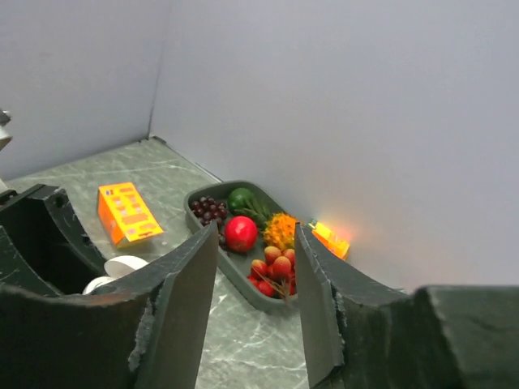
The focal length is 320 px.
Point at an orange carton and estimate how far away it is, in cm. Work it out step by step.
Location: (128, 222)
Edges: (103, 225), (144, 202)
Span in pixels = √((144 − 103)² + (225 − 202)²) = 47 px
True span ≈ 9.3 cm
Distance = focal length × true span ÷ span in pixels = 320 × 9.3 ÷ 47 = 63.3 cm
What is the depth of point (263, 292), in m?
0.63
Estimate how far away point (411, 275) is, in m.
0.80
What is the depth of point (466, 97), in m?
0.60
